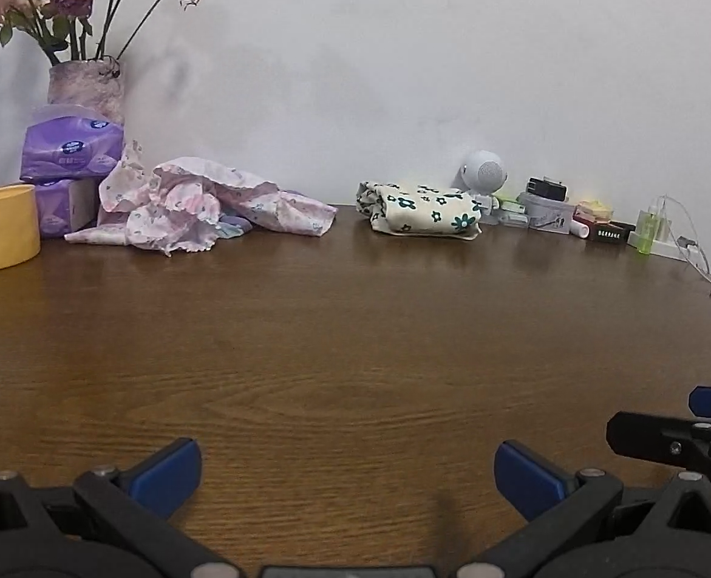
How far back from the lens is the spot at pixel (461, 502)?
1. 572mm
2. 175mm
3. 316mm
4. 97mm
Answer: 2
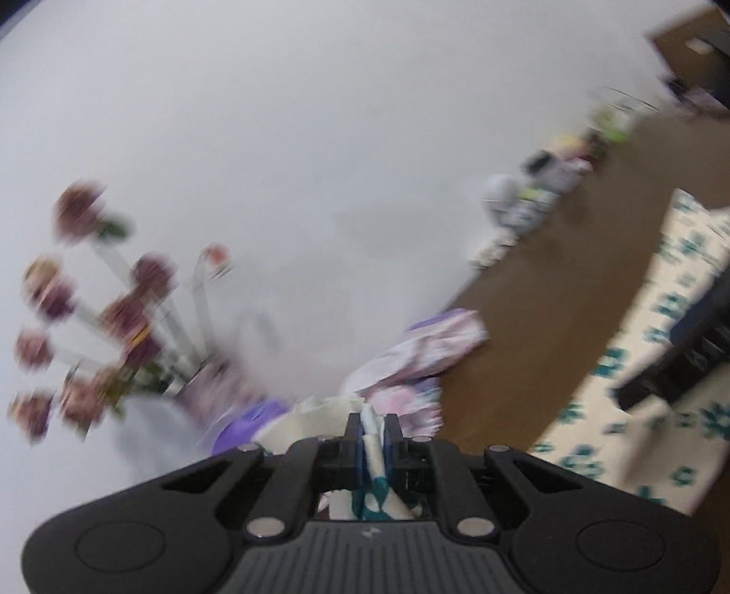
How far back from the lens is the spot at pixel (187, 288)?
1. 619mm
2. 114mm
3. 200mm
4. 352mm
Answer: 1
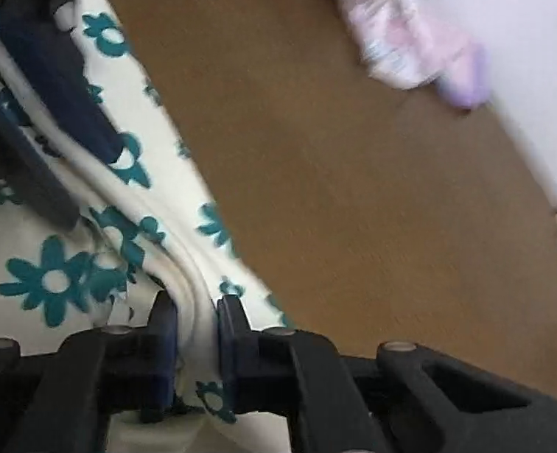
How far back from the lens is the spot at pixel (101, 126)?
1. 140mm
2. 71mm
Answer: 1
